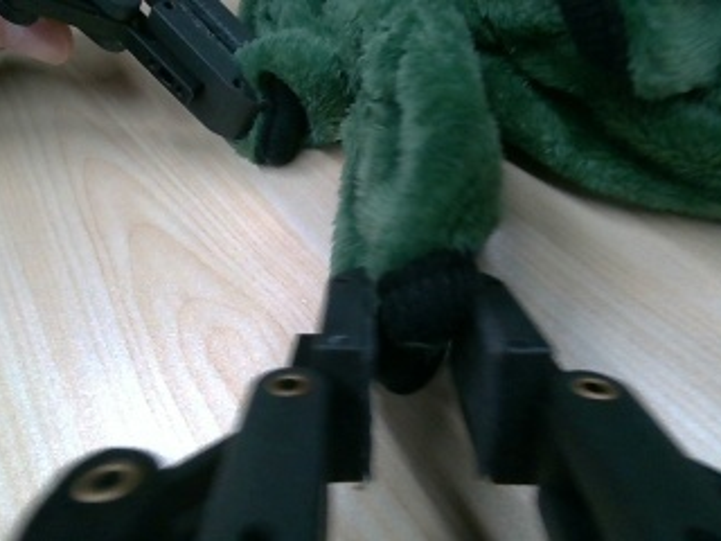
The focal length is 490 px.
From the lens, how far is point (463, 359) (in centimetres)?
8.3

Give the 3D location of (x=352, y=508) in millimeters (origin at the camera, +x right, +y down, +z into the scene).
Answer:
(-2, 51, 105)

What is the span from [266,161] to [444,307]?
0.337 ft

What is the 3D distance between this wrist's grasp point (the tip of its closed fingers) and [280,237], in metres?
0.05

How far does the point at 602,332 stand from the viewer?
0.379ft

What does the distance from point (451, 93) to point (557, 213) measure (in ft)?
0.22

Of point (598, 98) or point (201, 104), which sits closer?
point (598, 98)

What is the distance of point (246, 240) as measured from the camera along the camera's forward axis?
0.15 m

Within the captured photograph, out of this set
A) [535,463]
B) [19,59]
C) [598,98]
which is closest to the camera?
[535,463]

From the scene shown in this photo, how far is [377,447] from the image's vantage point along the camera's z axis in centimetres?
11.0

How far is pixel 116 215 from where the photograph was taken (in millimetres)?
162

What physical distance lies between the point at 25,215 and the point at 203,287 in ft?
0.26

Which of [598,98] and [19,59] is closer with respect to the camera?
[598,98]

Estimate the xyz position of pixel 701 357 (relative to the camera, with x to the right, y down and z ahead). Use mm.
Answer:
(77, 20, 109)

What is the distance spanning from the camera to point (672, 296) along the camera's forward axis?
0.385ft

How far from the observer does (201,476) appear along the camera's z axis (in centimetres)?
6.4

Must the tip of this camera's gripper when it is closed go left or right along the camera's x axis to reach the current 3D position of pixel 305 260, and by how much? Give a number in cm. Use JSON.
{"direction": "left", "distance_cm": 2.5}

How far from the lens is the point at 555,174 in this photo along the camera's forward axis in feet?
0.46

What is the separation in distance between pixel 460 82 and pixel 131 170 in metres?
0.13

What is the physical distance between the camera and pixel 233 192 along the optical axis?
15.9 cm

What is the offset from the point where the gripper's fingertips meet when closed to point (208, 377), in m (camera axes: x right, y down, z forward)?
(-0.049, 0.021, 0.013)

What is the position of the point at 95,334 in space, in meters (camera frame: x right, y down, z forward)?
(-0.075, 0.018, 0.138)

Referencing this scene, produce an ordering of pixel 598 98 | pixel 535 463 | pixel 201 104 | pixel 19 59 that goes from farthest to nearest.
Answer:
pixel 19 59 > pixel 201 104 > pixel 598 98 > pixel 535 463

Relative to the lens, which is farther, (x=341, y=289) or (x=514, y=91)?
(x=514, y=91)

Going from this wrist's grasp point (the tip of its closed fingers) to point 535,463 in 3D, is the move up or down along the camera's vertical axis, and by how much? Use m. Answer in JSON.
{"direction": "down", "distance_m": 0.023}

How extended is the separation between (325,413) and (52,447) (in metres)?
0.10

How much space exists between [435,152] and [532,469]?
52mm
